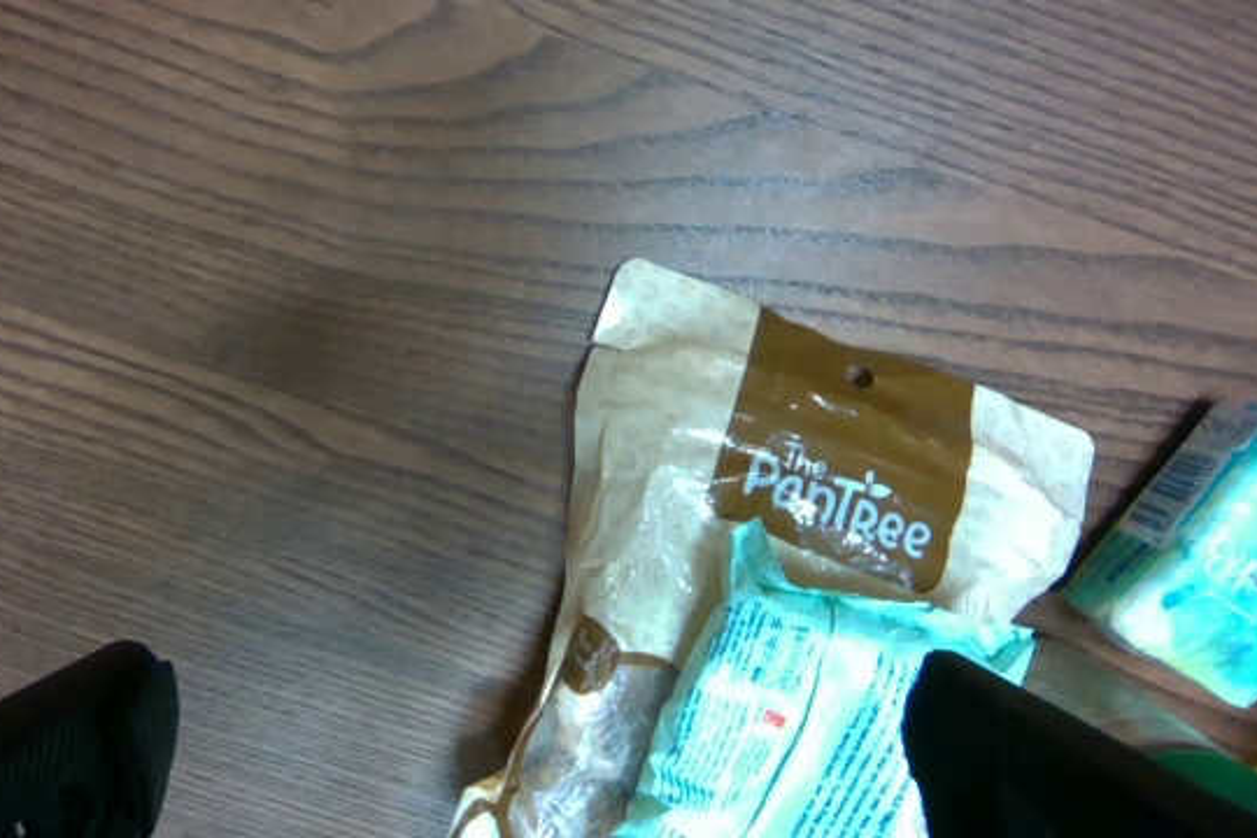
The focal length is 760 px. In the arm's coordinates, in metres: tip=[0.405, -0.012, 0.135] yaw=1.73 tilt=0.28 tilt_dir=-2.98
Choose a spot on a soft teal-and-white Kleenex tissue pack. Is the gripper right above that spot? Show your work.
Soft teal-and-white Kleenex tissue pack: pixel (1167, 585)
Spot straight below the gripper: (523, 452)
Offset right in the image ≈ 0.182 m
Offset up in the image ≈ -0.029 m
Image right, in the arm's axes = (cos(yaw), sin(yaw)) = (cos(1.73), sin(1.73)) = (-0.159, 0.987)
Image up, in the arm's axes = (-sin(yaw), cos(yaw)) = (-0.987, -0.159)
Move = offset right × image right + offset up × image up = 0.182 × (-0.159, 0.987) + (-0.029) × (-0.987, -0.159) = (0.000, 0.184) m
Target = tip + move = (0.405, -0.012) + (0.000, 0.184) = (0.405, 0.172) m
Length of the move = √(0.000² + 0.184²) = 0.184 m
Lined up (within 0.02 m)? 0.184 ≥ 0.02, so no
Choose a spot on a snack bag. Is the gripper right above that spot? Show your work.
Snack bag: pixel (908, 480)
Spot straight below the gripper: (523, 452)
Offset right in the image ≈ 0.106 m
Offset up in the image ≈ -0.001 m
Image right, in the arm's axes = (cos(yaw), sin(yaw)) = (cos(1.73), sin(1.73)) = (-0.159, 0.987)
Image up, in the arm's axes = (-sin(yaw), cos(yaw)) = (-0.987, -0.159)
Move = offset right × image right + offset up × image up = 0.106 × (-0.159, 0.987) + (-0.001) × (-0.987, -0.159) = (-0.016, 0.105) m
Target = tip + move = (0.405, -0.012) + (-0.016, 0.105) = (0.389, 0.093) m
Length of the move = √((-0.016)² + 0.105²) = 0.106 m
Lined up (within 0.02 m)? 0.106 ≥ 0.02, so no
